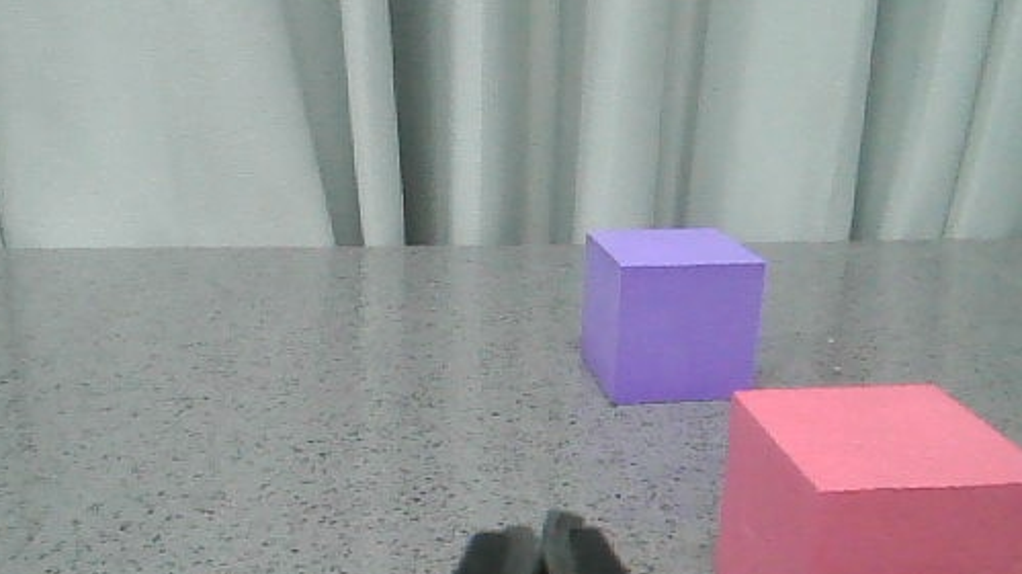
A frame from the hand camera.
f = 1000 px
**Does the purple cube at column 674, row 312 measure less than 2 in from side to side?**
Nope

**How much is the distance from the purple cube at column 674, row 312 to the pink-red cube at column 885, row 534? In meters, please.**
My estimate is 0.184 m.

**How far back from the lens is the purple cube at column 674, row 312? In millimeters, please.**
The purple cube at column 674, row 312 sits about 402 mm away.

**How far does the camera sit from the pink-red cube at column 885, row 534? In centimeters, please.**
Maybe 22.9 cm.

